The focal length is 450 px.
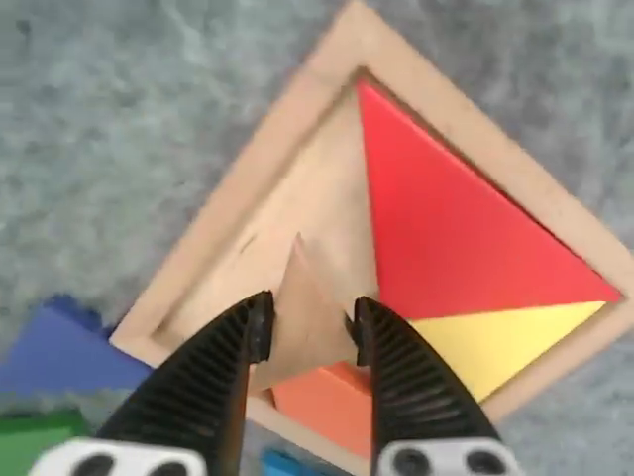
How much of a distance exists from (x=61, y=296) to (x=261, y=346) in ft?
0.256

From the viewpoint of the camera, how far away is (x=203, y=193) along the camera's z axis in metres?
0.129

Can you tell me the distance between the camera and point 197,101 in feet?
0.383

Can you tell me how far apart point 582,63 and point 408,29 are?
45 mm

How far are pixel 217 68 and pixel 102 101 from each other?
0.103 ft

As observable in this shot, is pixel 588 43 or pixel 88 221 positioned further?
pixel 88 221

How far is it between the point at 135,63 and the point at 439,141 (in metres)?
0.079

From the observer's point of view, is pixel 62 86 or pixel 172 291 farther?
pixel 172 291

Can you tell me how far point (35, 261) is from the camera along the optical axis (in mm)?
141

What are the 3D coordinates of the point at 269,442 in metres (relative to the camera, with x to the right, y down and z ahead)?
(-0.017, 0.086, 0.185)

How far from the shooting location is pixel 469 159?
116 mm

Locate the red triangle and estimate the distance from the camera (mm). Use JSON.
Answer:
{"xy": [446, 228], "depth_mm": 124}

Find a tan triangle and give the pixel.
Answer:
(299,288)

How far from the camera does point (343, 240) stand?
135mm

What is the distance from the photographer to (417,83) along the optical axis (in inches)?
4.21

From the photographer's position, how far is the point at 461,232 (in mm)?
125

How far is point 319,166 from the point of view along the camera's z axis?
0.405ft

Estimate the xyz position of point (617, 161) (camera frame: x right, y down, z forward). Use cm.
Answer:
(8.5, -2.0, 12.6)

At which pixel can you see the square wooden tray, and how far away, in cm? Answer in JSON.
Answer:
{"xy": [249, 178], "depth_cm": 11.8}
